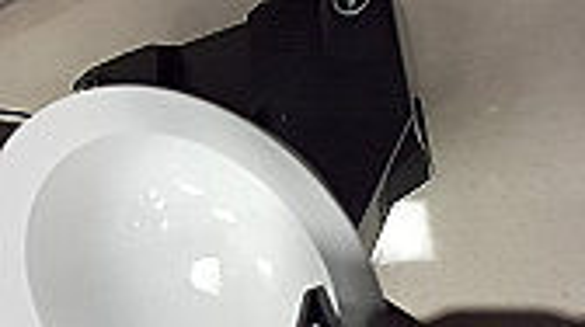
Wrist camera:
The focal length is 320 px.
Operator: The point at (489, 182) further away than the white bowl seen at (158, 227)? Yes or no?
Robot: yes
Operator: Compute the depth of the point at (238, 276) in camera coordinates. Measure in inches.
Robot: ~6.3 in
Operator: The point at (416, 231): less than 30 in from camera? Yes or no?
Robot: yes
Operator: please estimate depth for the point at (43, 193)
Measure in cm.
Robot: ~14.9 cm
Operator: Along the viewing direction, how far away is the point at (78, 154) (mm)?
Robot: ~149 mm
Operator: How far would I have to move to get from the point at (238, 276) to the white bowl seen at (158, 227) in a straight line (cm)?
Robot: ~4.8 cm
